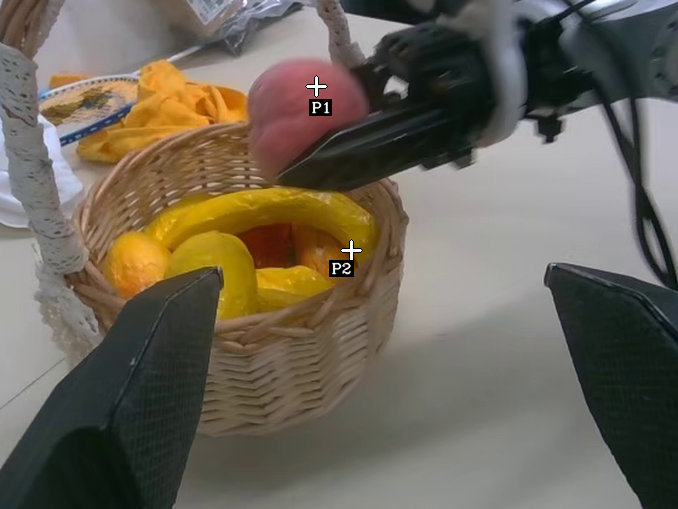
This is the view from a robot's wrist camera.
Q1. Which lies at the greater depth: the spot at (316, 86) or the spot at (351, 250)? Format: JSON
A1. {"value": "spot at (351, 250)"}

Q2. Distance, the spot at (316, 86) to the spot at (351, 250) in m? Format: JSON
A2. {"value_m": 0.143}

